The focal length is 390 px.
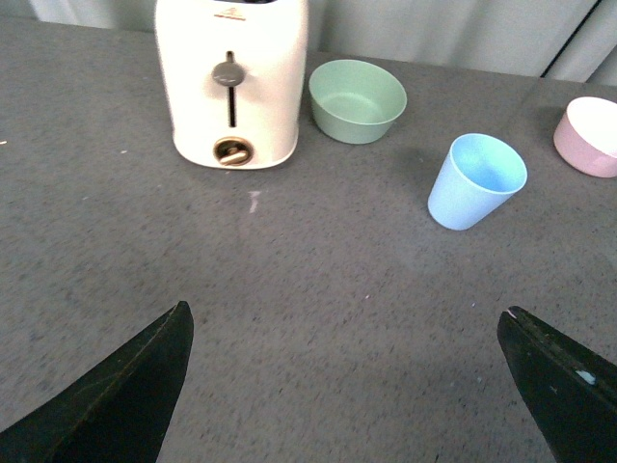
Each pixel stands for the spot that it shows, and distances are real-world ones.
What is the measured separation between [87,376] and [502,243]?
0.435 m

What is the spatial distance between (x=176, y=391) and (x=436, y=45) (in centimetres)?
63.8

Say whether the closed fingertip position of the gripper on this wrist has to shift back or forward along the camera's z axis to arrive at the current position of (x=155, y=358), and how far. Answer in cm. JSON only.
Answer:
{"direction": "back", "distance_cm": 2.2}

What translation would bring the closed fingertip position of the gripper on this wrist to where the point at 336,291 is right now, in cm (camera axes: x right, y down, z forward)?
(1.8, 3.0, 26.0)

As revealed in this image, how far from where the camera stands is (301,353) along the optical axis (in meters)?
0.325

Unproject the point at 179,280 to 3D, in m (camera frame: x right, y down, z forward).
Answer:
(-0.116, 0.039, 0.346)

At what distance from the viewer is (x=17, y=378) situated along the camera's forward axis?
285 millimetres

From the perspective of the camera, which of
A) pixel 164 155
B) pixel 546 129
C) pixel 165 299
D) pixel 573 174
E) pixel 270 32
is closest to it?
pixel 270 32

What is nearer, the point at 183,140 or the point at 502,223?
the point at 183,140

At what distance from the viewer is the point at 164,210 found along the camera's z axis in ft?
1.257

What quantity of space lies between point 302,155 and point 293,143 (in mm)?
37

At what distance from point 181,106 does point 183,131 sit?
0.032 meters

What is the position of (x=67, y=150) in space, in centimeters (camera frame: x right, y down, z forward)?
(-25.7, -9.2, 40.8)

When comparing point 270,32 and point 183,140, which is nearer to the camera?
point 270,32

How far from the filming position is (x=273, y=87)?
0.325m

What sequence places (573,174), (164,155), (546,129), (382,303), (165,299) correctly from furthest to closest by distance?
(546,129) > (573,174) > (164,155) > (382,303) > (165,299)

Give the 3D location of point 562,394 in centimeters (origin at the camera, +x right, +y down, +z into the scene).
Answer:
(5.3, 3.3, 7.9)

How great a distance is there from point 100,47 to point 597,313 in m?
0.669

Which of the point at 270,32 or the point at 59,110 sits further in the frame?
the point at 59,110

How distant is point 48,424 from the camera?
0.197ft

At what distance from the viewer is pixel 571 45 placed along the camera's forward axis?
1.983ft

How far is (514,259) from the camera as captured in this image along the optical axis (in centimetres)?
41.3

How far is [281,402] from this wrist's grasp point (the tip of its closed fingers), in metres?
0.230

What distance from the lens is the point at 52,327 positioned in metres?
0.308

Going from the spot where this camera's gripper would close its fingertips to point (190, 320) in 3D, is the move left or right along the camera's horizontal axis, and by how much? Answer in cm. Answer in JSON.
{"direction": "left", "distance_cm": 4.0}

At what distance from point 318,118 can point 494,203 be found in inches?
8.54

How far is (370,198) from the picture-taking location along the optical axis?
16.95 inches
